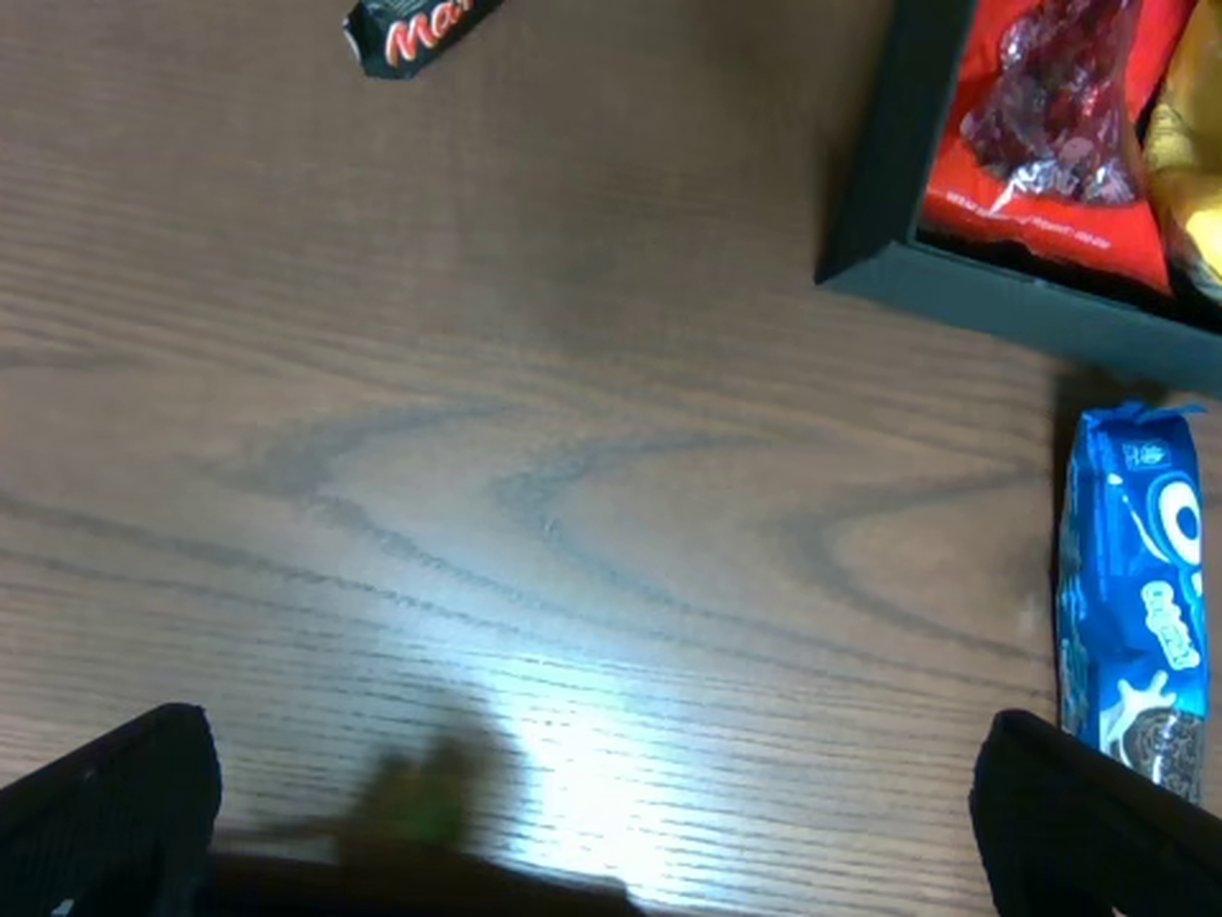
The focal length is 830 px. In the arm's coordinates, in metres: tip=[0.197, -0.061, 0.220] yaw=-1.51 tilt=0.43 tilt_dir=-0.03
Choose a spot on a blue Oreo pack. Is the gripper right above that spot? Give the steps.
Blue Oreo pack: pixel (1134, 661)
Where the gripper would land: (561, 525)
Offset right in the image ≈ 0.208 m
Offset up in the image ≈ -0.044 m
Image right, in the arm's axes = (cos(yaw), sin(yaw)) = (cos(-1.51), sin(-1.51)) = (0.061, -0.998)
Image up, in the arm's axes = (-sin(yaw), cos(yaw)) = (0.998, 0.061)
Move = offset right * image right + offset up * image up = 0.208 * (0.061, -0.998) + (-0.044) * (0.998, 0.061) = (-0.031, -0.210) m
Goal = tip + move = (0.197, -0.061) + (-0.031, -0.210) = (0.166, -0.271) m
Length of the move = sqrt((-0.031)^2 + (-0.210)^2) = 0.212 m
Lined up (within 0.02 m)? 0.212 >= 0.02, so no
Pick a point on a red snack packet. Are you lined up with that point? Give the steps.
Red snack packet: pixel (1032, 182)
Where the gripper would land: (561, 525)
Offset right in the image ≈ 0.161 m
Offset up in the image ≈ 0.124 m
Image right, in the arm's axes = (cos(yaw), sin(yaw)) = (cos(-1.51), sin(-1.51)) = (0.061, -0.998)
Image up, in the arm's axes = (-sin(yaw), cos(yaw)) = (0.998, 0.061)
Move = offset right * image right + offset up * image up = 0.161 * (0.061, -0.998) + 0.124 * (0.998, 0.061) = (0.134, -0.153) m
Goal = tip + move = (0.197, -0.061) + (0.134, -0.153) = (0.331, -0.214) m
Length of the move = sqrt(0.134^2 + (-0.153)^2) = 0.203 m
Lined up (within 0.02 m)? 0.203 >= 0.02, so no
